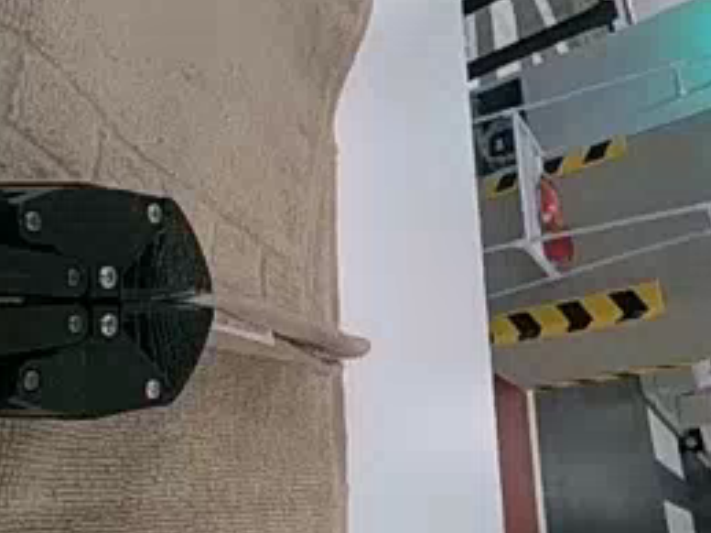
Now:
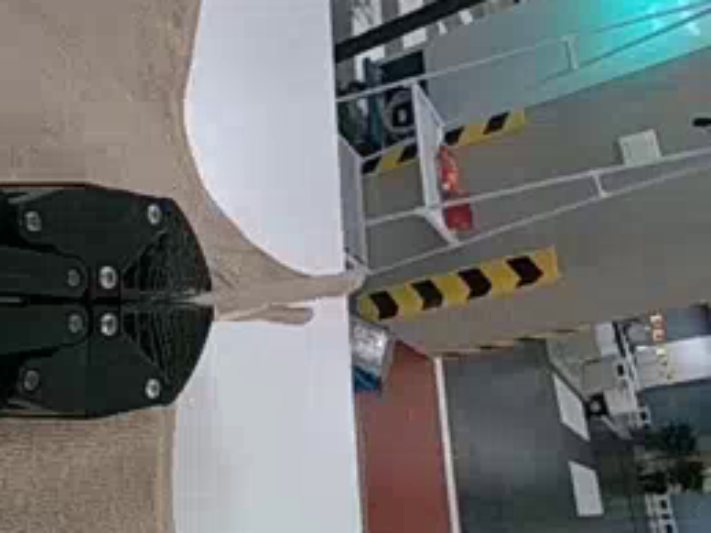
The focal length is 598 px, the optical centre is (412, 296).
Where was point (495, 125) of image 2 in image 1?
[596, 153]
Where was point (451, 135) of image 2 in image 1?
[550, 165]
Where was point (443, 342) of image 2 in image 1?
[537, 375]
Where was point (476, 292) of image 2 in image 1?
[575, 325]
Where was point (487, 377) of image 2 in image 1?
[580, 411]
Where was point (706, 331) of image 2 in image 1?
out of view
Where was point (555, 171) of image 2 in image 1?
[662, 202]
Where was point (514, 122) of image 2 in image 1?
[615, 150]
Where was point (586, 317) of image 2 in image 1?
[694, 355]
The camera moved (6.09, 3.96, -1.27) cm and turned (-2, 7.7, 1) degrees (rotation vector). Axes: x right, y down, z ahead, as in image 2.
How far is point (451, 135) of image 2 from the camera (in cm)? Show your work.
Match in image 1: (550, 165)
Lens distortion: small
Without the rotation = (550, 165) rotated by (2, -7.7, -1) degrees = (466, 144)
Parallax in x = 466 - 451 = 15 px
Pixels from centre = 466 - 412 = 54 px
Depth = (focal length * move right - pixels from centre * move ahead) / parallax = (598 * 6.09 - 54 * (-1.27)) / 15 = (3641.82 - (-68.58)) / 15 = 3710.4 / 15 = 247.4 cm
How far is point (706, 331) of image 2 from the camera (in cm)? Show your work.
Match in image 1: out of view, so can't triangulate
Estimated depth: about 1181.9 cm
